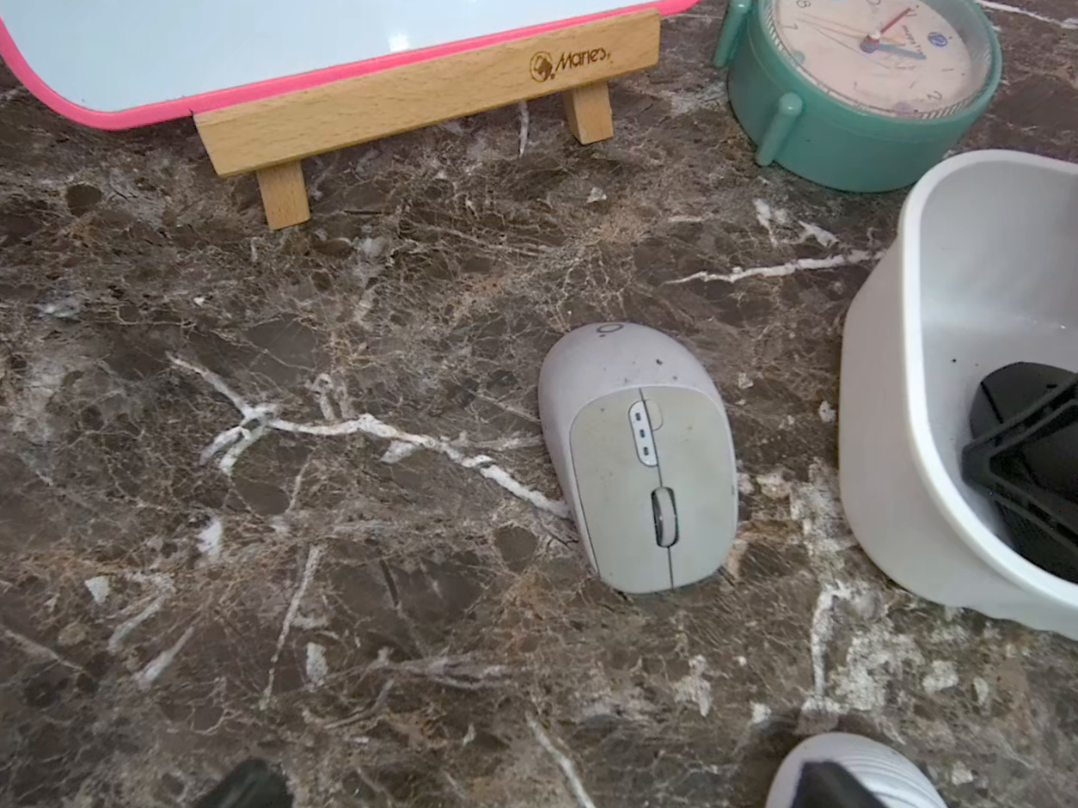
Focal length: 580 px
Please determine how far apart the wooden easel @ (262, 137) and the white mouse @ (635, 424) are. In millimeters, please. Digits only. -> 170
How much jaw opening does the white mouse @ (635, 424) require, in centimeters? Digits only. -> 6.2
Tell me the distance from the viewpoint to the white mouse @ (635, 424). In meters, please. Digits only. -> 0.200
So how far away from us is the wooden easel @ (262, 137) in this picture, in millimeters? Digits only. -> 215
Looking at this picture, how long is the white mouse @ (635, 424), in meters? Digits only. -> 0.097
